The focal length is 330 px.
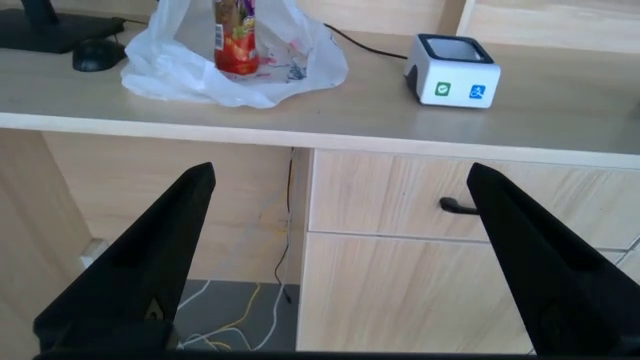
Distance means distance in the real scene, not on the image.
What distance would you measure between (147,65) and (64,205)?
81.2 cm

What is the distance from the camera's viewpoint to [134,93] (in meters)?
0.398

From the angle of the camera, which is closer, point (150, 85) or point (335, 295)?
point (150, 85)

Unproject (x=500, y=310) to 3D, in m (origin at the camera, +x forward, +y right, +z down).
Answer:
(0.551, 0.308, 0.203)

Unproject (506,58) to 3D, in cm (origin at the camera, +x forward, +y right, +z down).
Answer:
(65.1, 37.9, -26.6)

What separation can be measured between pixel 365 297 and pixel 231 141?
33.3 centimetres

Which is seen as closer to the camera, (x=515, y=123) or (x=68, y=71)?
(x=515, y=123)

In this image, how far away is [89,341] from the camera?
0.061 metres

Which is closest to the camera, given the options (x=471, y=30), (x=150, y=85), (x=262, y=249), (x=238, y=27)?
(x=150, y=85)

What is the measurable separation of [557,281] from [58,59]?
62.7 cm

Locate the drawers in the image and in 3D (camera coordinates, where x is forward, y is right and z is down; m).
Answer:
[400,205], at (0.411, 0.103, 0.019)

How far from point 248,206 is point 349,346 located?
21.26 inches

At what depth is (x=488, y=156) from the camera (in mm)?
360

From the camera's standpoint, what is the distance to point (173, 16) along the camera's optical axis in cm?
43.0

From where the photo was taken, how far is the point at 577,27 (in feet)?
2.372

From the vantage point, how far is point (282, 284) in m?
1.223

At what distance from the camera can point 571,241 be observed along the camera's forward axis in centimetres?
8.6

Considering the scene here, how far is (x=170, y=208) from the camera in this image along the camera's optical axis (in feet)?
0.319
